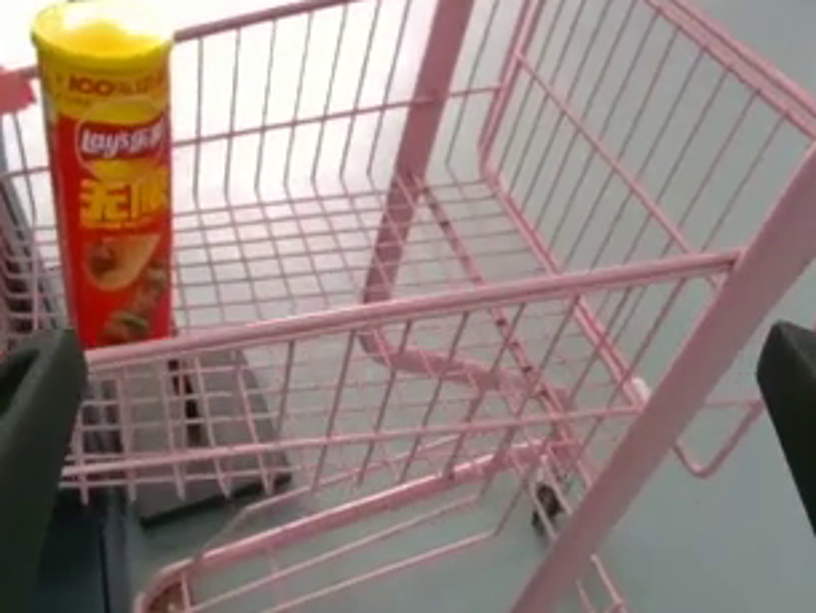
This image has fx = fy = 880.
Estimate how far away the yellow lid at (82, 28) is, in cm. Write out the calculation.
Physical size ≈ 6.5 cm
Endpoints: (33, 23), (171, 37)
Size in pixels = sqrt((171 - 33)^2 + (37 - 23)^2) = 139 px
Depth = focal length * physical size / size in pixels = 880 * 6.5 / 139 = 41.2 cm
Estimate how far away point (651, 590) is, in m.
1.12
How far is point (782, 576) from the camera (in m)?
1.13
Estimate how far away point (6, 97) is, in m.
0.60
